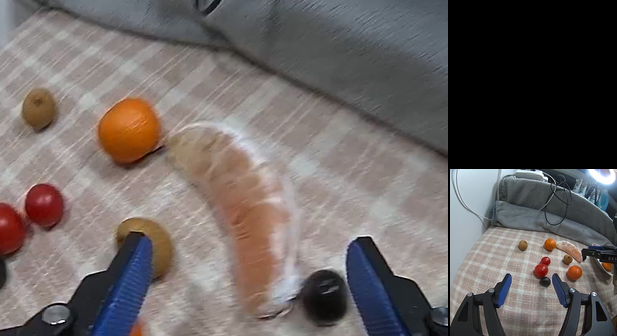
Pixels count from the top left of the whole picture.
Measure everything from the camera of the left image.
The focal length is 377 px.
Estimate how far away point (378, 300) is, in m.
0.088
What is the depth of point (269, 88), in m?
0.233
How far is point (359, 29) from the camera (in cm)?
17.8
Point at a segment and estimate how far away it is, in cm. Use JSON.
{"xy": [249, 212], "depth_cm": 16.9}
